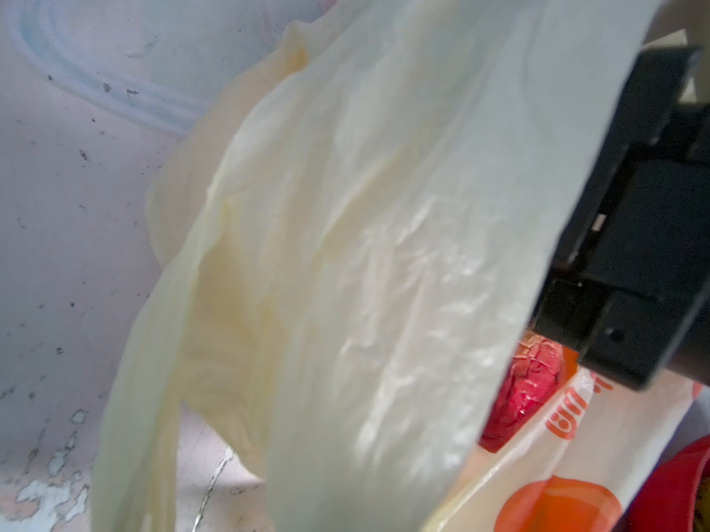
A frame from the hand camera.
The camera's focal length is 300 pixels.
**Question:** Given the surface at x=51, y=217 and the surface at x=173, y=72, return the one closer to the camera.
**Answer:** surface at x=51, y=217

**Question:** Give me the range from the camera to the surface at x=142, y=162. (in inches)
**Answer:** 5.0

**Question:** Determine whether the surface at x=134, y=150 is positioned at a distance of less than 2 inches from the camera. Return a boolean.
**Answer:** False

**Question:** How far off is the surface at x=173, y=72 from the surface at x=194, y=19? (in inches)
**Answer:** 1.1

**Question:** Find the distance between the surface at x=48, y=19 and the camera. (in inches)
**Answer:** 4.7

**Question:** Give an estimate of the distance between the surface at x=204, y=86 and the surface at x=134, y=150. (in inches)
**Answer:** 1.7

**Question:** What distance is the surface at x=204, y=86 from the camera at? (in inches)
**Answer:** 5.5

